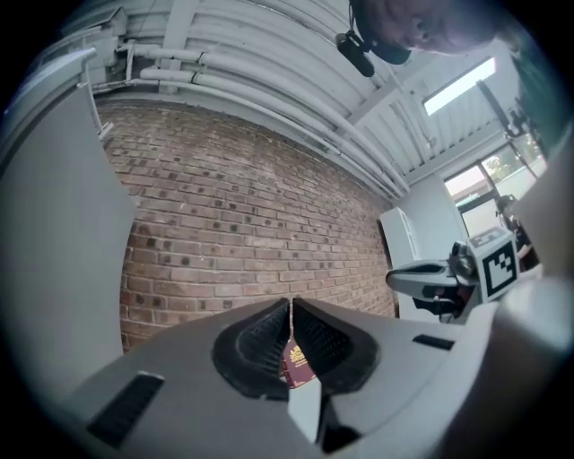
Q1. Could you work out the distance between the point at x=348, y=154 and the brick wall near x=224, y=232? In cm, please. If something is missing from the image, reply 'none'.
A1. It comes to 166.3 cm.

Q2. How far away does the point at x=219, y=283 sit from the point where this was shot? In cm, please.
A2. I'd say 52.0 cm.

